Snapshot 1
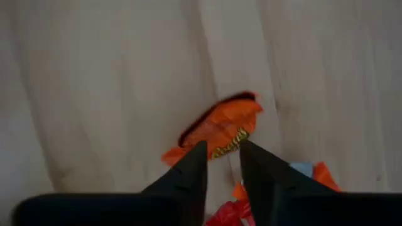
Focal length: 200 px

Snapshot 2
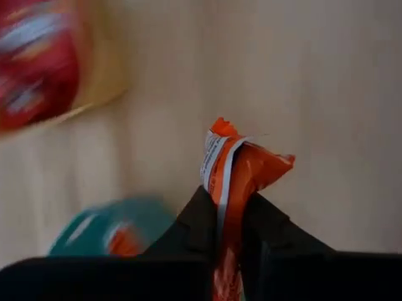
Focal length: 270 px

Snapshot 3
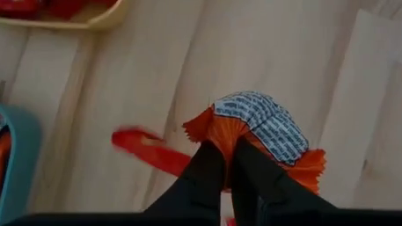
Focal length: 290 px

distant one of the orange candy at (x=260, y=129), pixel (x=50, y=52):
Pixel (x=50, y=52)
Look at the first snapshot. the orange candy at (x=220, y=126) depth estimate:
0.139 m
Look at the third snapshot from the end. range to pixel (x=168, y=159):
0.155 m
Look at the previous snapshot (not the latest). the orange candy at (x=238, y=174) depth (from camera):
0.085 m
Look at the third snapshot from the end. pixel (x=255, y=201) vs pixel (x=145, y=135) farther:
Pixel (x=145, y=135)
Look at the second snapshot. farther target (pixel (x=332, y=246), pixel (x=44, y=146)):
Pixel (x=44, y=146)
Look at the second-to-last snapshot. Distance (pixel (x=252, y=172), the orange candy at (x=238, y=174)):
0.004 m
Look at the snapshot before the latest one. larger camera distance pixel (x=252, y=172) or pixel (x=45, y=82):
Pixel (x=45, y=82)
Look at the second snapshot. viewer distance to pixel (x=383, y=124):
0.173 m
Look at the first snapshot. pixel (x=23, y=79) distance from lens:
0.147 m
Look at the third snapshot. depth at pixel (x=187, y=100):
0.251 m
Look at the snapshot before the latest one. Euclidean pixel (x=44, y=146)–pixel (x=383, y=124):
0.290 m
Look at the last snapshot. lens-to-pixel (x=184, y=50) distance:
0.250 m
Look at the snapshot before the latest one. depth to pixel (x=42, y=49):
0.177 m
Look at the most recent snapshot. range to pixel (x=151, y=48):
0.247 m
